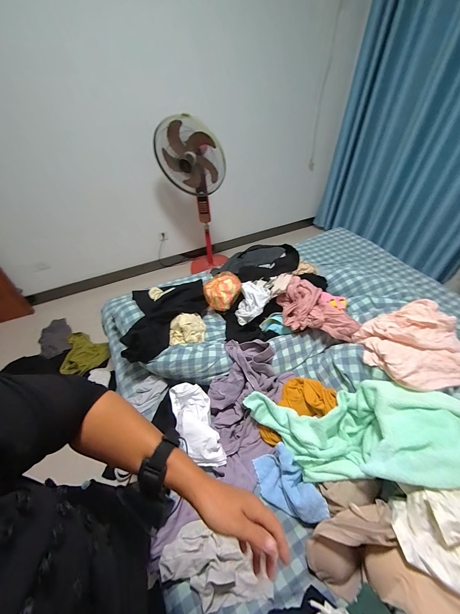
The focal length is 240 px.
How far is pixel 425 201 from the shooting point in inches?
73.60

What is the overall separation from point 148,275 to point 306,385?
1910 millimetres

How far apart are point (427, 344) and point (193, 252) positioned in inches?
79.36

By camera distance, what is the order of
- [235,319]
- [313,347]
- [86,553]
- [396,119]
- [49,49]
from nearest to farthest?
1. [86,553]
2. [49,49]
3. [313,347]
4. [235,319]
5. [396,119]

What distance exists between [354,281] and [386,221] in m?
1.420

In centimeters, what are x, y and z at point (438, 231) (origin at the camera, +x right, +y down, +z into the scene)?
(157.7, -56.6, 182.1)

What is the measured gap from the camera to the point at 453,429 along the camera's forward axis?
586mm

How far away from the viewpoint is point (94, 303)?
1962mm

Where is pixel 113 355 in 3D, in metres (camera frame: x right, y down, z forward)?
(-0.523, 0.219, 1.085)

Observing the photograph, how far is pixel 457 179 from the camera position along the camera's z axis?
169.0 centimetres

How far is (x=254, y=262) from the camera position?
1268 mm

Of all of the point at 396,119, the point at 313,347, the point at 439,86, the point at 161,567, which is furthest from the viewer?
the point at 396,119

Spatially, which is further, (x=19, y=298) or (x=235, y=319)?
(x=19, y=298)

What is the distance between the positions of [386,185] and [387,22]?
1024 millimetres

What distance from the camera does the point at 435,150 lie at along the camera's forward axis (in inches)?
69.55

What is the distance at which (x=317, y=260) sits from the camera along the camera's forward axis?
61.27 inches

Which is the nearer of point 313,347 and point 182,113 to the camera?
point 313,347

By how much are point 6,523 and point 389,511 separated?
2.550 feet

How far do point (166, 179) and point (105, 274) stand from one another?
40.14 inches

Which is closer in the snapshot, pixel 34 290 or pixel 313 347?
pixel 313 347

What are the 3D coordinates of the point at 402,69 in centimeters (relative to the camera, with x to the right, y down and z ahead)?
(122.1, -167.4, 170.3)

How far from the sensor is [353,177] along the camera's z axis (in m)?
2.299

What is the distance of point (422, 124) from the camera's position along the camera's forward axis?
1754mm
